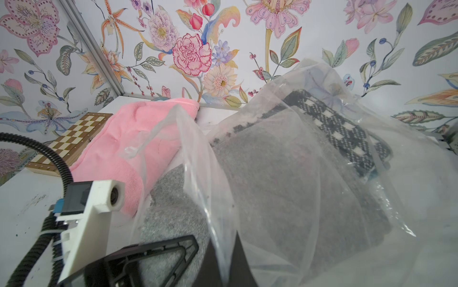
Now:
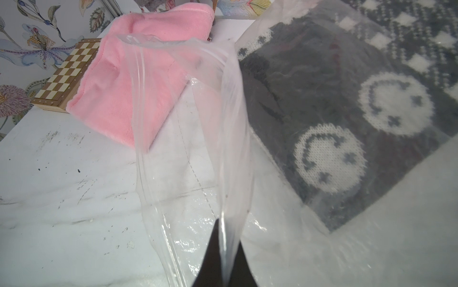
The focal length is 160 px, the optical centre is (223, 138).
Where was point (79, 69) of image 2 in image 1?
[80, 138]
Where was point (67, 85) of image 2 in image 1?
[67, 151]
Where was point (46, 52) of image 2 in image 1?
[51, 120]
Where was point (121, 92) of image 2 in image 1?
[119, 162]
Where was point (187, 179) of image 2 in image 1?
hidden
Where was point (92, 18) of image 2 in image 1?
[99, 95]
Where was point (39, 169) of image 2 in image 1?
[16, 235]
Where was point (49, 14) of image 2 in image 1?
[64, 93]
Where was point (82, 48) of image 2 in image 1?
[86, 120]
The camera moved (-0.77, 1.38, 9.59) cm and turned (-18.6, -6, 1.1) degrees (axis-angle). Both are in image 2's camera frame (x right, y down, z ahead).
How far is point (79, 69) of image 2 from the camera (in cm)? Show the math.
Same point in image 1: (80, 138)
Lens distortion: small, but non-square pixels can throw off triangulation
Estimated depth ≈ 44.6 cm
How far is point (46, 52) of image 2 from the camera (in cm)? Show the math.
Same point in image 1: (51, 120)
Lens distortion: small, but non-square pixels can throw off triangulation
Estimated depth ≈ 51.7 cm
